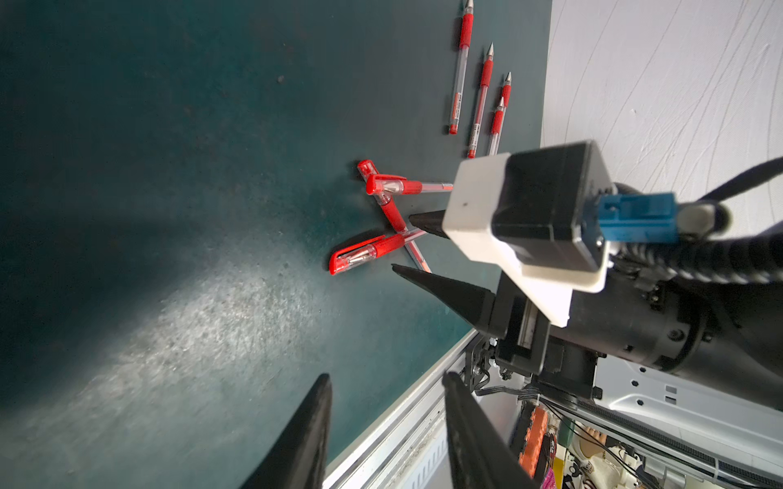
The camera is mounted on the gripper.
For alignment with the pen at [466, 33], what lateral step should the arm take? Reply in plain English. The side-to-side move that centers the gripper on the pen at [466, 33] is 8.0 centimetres right.
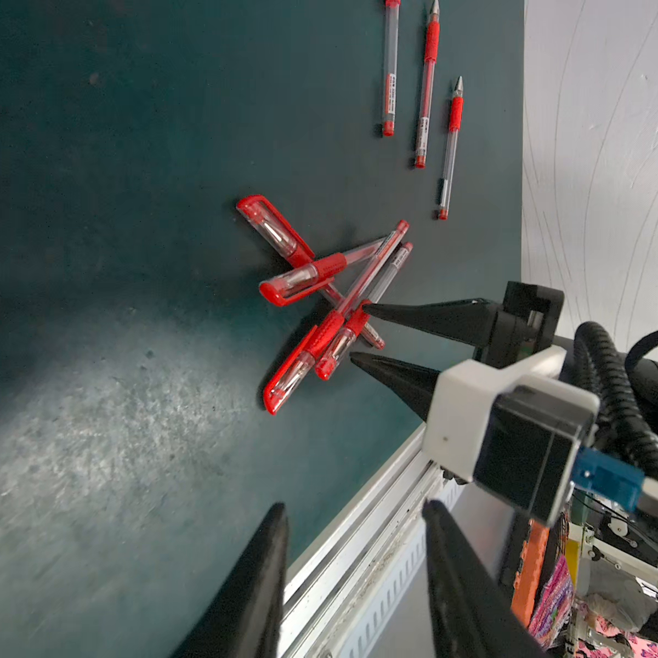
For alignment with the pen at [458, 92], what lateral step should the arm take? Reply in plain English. The side-to-side move that centers the gripper on the pen at [458, 92] is 10.1 centimetres right.
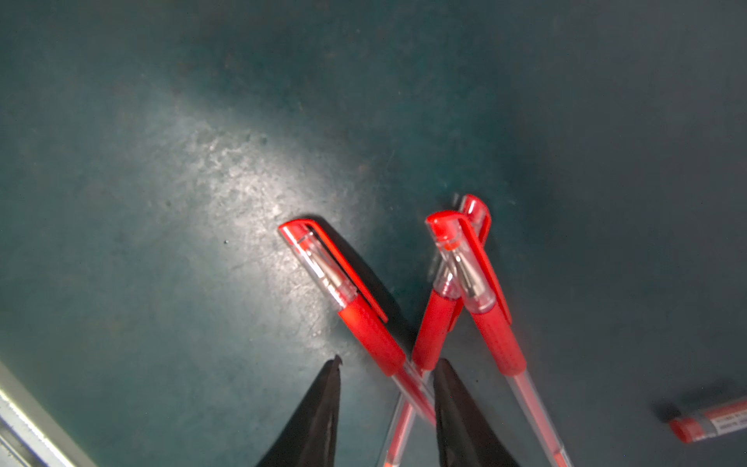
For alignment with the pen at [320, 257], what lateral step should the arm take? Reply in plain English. The side-to-side move that centers the gripper on the pen at [320, 257] is 2.4 centimetres left.
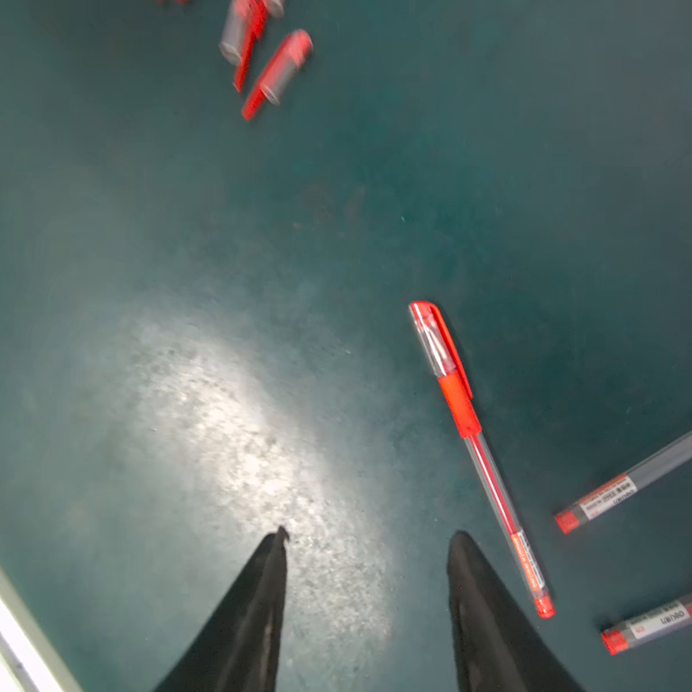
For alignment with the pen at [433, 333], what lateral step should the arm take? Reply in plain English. The side-to-side move that centers the gripper on the pen at [433, 333] is 3.6 centimetres right.
